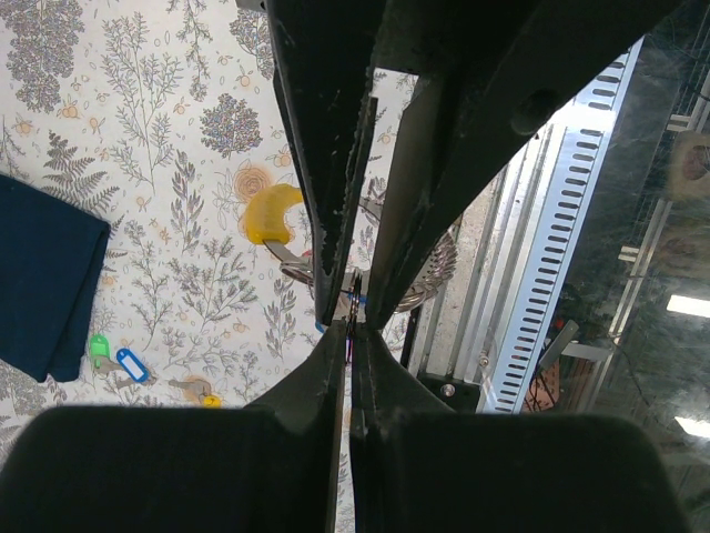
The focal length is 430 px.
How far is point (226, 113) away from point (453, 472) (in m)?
0.440

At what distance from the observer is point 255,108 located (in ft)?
1.344

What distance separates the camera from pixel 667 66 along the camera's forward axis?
14.00 inches

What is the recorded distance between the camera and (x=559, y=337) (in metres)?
0.441

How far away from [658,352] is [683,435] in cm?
10.7

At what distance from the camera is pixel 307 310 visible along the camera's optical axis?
46.9 centimetres

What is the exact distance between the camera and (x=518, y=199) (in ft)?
1.328

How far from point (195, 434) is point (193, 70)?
44.9 cm

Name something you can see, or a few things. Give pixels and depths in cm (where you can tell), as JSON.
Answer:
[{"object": "table", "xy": [166, 133], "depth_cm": 42.8}, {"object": "keyring", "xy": [443, 267]}]

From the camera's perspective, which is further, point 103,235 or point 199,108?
point 103,235

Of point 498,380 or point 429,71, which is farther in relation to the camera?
point 498,380

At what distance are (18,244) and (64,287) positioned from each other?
0.063 metres

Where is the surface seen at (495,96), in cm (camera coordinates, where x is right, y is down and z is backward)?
(2.4, -3.1, -7.5)

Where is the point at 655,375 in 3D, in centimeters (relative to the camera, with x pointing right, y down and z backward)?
(30.7, 10.7, -44.1)

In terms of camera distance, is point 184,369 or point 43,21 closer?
point 43,21

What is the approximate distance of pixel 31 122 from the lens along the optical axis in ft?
1.452

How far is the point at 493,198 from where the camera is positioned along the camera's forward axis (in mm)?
408

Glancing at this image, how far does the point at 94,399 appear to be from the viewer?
0.546 meters
